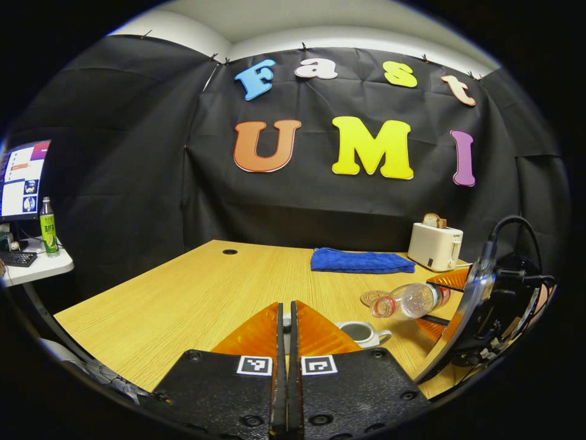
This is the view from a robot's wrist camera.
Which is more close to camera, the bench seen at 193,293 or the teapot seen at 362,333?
When the bench seen at 193,293 and the teapot seen at 362,333 are compared by distance to the camera, the closer is the teapot.

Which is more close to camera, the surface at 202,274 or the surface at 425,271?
When the surface at 202,274 and the surface at 425,271 are compared by distance to the camera, the closer is the surface at 202,274.

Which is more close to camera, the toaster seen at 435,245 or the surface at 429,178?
When the toaster seen at 435,245 and the surface at 429,178 are compared by distance to the camera, the closer is the toaster seen at 435,245.

